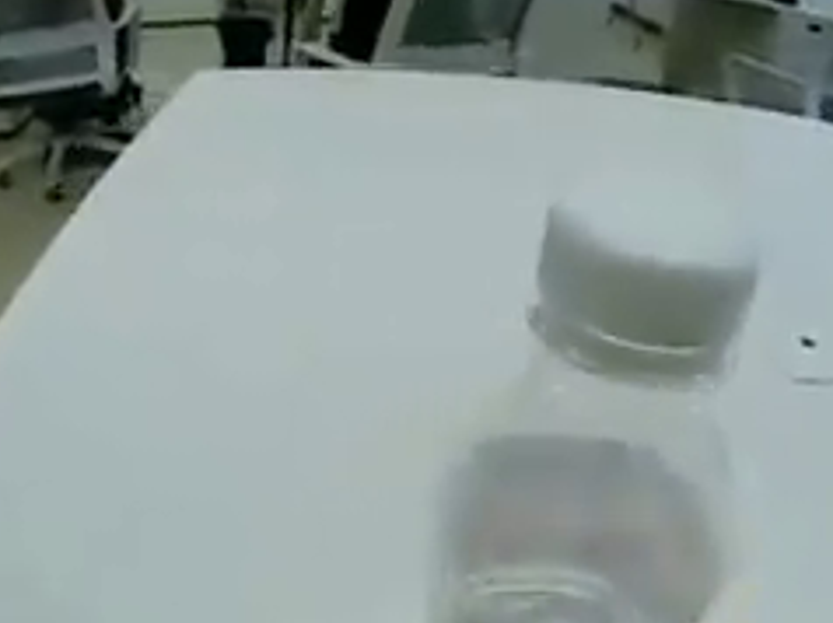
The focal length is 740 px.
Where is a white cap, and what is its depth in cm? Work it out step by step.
Position in the image: (649, 253)
Opposite edges: (539, 259), (754, 288)
Span in pixels = sqrt((754 - 539)^2 + (288 - 259)^2) = 217 px
Real span ≈ 3.0 cm
Distance = focal length * real span / span in pixels = 740 * 3.0 / 217 = 10.2 cm
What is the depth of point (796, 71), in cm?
249.3
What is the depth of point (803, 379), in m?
0.40
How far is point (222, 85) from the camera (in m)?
0.72
